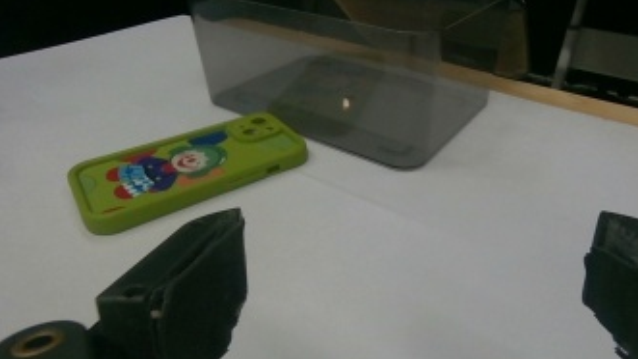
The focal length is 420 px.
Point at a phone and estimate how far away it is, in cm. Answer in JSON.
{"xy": [147, 180], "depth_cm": 27.3}
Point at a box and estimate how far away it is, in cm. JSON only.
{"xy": [326, 53], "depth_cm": 28.6}
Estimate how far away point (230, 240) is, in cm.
8.1
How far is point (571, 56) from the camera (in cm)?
154.9
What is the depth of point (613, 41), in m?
1.45
